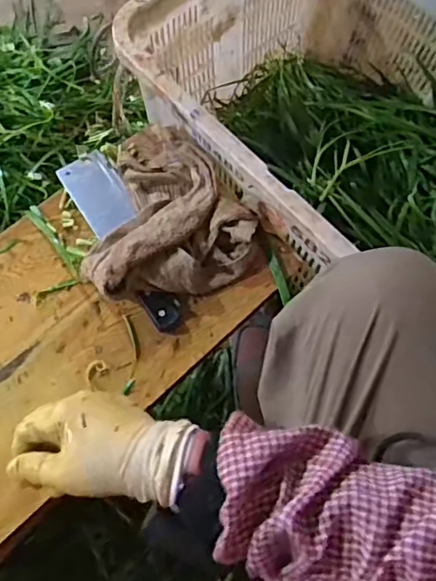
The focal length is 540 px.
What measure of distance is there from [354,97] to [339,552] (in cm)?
83.9

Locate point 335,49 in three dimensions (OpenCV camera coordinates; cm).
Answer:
(24.2, -50.0, 109.0)

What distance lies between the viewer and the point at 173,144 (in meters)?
0.743

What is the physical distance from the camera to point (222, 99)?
3.410 ft

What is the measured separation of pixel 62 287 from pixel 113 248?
0.093 m

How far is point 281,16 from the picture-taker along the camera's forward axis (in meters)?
1.006

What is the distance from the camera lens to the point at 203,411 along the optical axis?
0.892m

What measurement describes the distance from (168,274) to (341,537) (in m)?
0.365

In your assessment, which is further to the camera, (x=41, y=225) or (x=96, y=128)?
(x=96, y=128)

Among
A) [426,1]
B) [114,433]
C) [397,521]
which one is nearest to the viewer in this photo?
[397,521]

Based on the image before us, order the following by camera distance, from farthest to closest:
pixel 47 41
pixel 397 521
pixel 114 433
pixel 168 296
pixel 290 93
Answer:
pixel 47 41
pixel 290 93
pixel 168 296
pixel 114 433
pixel 397 521

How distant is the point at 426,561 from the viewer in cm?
35.7

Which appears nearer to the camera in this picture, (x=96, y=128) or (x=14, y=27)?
(x=96, y=128)

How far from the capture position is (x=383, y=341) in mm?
443

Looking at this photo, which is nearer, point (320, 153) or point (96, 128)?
point (320, 153)

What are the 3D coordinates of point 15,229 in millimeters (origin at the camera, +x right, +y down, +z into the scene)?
(-277, -84, 714)

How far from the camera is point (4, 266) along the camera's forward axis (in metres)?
0.694

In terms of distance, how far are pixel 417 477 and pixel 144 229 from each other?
0.424 m

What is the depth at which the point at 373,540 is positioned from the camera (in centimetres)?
36.9

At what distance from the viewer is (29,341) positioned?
66.4 cm

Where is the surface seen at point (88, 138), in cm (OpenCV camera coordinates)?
(-25.8, -30.3, 102.8)

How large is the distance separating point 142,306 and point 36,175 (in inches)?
14.98

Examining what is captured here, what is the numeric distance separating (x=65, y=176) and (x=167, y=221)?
176 millimetres
